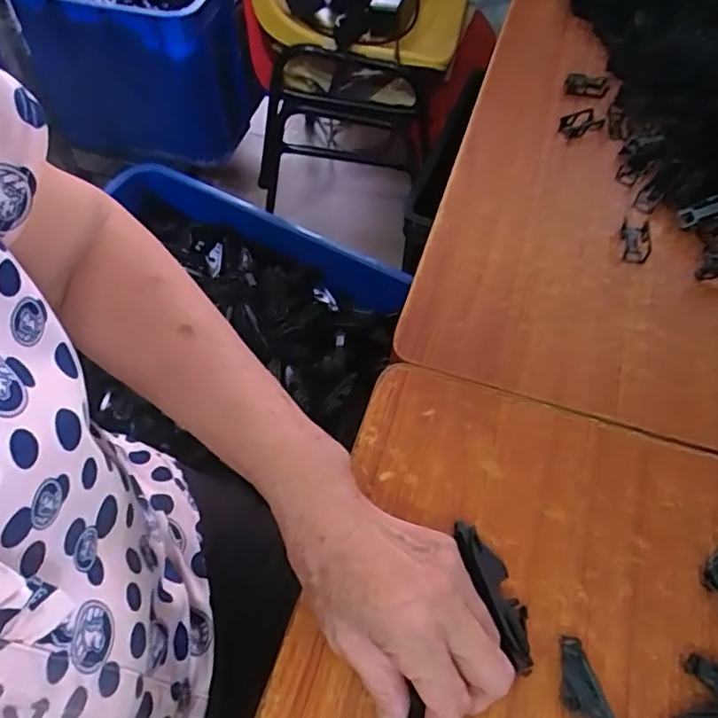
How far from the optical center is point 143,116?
3.676 ft

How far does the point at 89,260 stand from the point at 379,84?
888mm

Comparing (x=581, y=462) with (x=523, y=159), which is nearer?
(x=581, y=462)

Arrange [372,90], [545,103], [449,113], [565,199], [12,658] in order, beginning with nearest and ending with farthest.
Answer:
[12,658] < [565,199] < [545,103] < [372,90] < [449,113]

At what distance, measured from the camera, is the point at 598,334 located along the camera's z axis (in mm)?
431

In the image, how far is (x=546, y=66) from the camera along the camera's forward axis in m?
0.62

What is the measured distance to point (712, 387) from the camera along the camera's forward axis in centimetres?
41.2

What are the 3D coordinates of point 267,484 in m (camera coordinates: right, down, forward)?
(-0.048, 0.066, 0.308)

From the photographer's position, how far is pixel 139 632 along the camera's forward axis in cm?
30.3

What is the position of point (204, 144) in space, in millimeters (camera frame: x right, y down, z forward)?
(-312, -432, 1185)

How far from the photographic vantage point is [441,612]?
275mm

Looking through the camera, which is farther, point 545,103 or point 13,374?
point 545,103

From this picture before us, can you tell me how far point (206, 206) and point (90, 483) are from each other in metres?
0.69

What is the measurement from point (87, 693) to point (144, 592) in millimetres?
60

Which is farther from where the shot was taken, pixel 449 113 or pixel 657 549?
pixel 449 113

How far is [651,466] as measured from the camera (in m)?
0.38

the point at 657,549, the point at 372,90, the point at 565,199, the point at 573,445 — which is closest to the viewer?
the point at 657,549

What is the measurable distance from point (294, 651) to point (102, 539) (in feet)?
0.39

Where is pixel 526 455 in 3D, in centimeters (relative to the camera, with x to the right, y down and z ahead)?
(10.9, 6.3, 38.2)

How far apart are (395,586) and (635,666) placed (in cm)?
15.0

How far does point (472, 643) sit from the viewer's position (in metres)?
0.28

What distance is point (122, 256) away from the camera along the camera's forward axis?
1.072ft

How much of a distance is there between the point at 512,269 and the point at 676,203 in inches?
6.52
